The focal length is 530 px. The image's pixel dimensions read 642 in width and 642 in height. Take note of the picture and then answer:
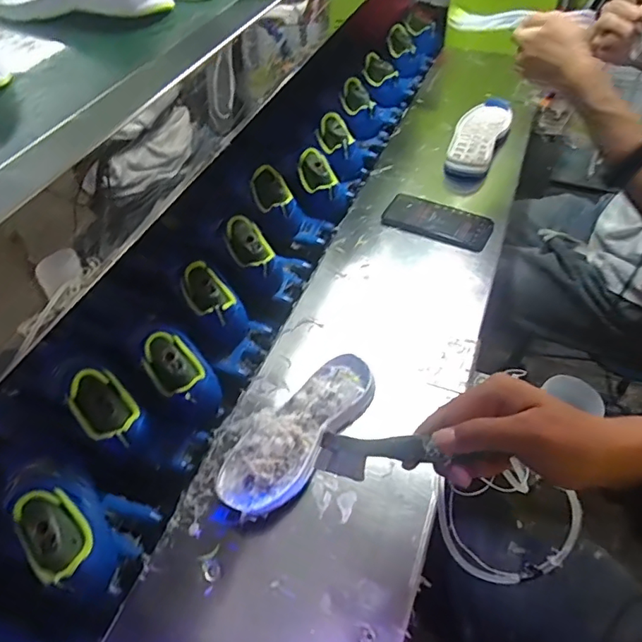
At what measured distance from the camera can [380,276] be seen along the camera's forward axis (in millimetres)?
734

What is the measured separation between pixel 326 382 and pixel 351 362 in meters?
0.037

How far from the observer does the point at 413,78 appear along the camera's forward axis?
1187 mm

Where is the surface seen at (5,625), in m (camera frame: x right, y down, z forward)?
(-0.299, 0.289, 0.501)

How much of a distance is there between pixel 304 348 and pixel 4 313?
712 mm

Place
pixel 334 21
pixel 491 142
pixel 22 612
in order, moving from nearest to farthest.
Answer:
pixel 22 612
pixel 491 142
pixel 334 21

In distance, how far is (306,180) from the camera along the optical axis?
33.98 inches

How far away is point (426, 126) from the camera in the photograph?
3.426 ft

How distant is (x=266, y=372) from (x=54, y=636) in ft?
1.082

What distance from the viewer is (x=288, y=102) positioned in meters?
1.023

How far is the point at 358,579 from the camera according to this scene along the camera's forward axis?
480 millimetres

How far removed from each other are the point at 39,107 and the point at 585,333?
82.1cm

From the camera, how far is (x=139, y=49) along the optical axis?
1.836ft

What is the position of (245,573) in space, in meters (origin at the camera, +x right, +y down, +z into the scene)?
(-0.069, 0.231, 0.483)

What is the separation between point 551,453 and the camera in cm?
34.0

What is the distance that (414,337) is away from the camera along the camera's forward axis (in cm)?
66.3

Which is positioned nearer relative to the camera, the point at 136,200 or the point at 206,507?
the point at 206,507

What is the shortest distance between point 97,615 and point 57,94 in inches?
19.17

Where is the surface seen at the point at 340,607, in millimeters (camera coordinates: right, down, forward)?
(17, 252, 464)

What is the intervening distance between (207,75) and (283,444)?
3.701 feet

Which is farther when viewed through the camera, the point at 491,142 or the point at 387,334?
the point at 491,142

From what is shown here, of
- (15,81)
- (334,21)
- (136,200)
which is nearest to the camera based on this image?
(15,81)
